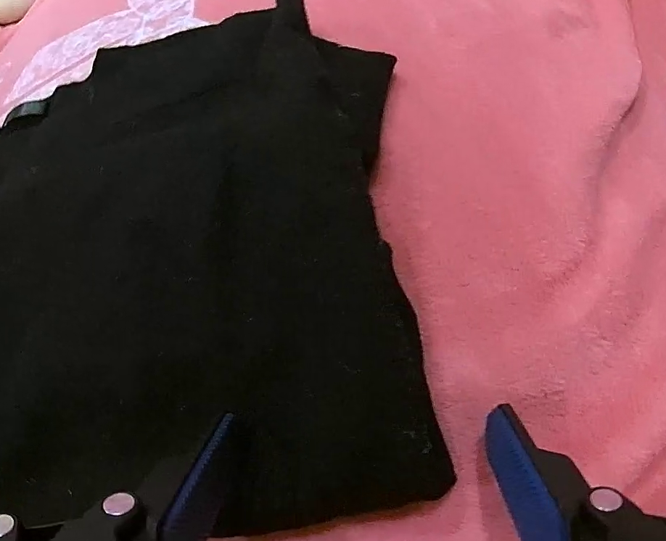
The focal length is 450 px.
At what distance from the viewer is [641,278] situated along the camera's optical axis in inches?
5.53

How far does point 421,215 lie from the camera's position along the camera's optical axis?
157 mm

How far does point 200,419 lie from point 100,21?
36.2 centimetres

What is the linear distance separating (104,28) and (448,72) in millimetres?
284

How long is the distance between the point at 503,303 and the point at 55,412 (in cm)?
15.8

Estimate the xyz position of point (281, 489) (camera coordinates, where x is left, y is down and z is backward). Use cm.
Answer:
(1.5, 6.0, -11.2)

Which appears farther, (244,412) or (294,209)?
(294,209)

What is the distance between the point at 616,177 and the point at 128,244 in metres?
0.199

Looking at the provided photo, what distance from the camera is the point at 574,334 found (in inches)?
5.20

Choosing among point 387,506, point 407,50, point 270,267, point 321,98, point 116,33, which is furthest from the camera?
point 116,33

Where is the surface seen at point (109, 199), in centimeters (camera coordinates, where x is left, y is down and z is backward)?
(9.0, -2.9, -16.1)

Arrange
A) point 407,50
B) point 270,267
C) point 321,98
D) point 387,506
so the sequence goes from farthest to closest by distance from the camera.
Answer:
1. point 407,50
2. point 321,98
3. point 270,267
4. point 387,506

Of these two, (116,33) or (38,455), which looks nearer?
(38,455)

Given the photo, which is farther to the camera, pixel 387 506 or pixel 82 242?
pixel 82 242

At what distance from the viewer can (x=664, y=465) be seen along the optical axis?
0.365 ft

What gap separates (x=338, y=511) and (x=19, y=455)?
0.394ft

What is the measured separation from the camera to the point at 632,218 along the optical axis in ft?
0.499

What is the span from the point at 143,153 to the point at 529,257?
154 millimetres

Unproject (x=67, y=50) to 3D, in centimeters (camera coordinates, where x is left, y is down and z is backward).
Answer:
(22.8, -18.9, -29.8)

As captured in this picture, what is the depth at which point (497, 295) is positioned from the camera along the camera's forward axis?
140mm

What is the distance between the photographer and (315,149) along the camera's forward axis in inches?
6.17

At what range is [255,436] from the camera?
11.7 cm

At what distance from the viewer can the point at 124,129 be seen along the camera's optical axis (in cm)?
18.0
